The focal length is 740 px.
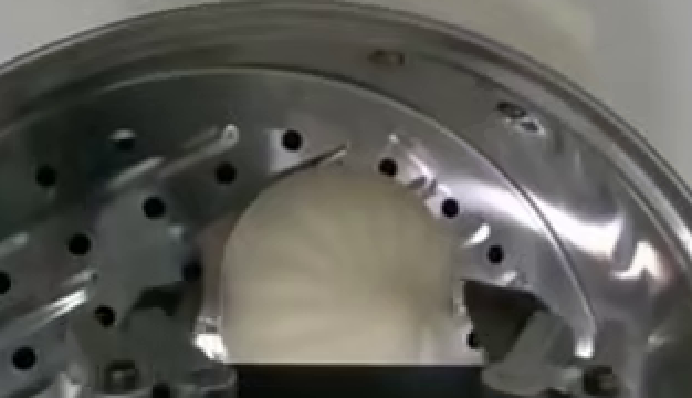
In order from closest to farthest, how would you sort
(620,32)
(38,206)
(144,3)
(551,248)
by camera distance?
(38,206) < (551,248) < (144,3) < (620,32)

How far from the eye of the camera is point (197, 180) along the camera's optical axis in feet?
0.74

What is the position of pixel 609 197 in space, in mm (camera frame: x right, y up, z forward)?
(77, 1, 221)

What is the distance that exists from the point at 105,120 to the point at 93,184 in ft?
0.06

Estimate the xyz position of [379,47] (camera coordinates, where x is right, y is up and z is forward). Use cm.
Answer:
(0.9, 4.0, 19.3)

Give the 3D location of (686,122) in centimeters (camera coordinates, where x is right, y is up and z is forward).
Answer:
(22.3, 5.1, 49.3)

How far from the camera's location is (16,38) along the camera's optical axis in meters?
0.34

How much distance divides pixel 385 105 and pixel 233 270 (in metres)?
0.07

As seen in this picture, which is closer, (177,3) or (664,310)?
(664,310)

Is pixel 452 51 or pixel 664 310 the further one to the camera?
pixel 664 310

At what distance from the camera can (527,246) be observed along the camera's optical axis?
10.62 inches

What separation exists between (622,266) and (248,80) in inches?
5.29

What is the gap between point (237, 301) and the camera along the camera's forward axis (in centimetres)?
23.1

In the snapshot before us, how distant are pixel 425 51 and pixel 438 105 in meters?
0.04

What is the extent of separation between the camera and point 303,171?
0.23 metres

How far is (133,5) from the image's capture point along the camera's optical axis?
0.36 m

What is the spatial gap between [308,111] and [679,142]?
13.64 inches

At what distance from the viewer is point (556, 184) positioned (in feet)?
0.77

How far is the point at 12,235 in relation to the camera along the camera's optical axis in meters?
0.21

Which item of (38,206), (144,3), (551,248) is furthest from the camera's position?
(144,3)

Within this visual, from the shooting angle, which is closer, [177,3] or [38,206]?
[38,206]

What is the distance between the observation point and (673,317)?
233 mm

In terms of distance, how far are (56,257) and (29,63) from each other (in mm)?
66
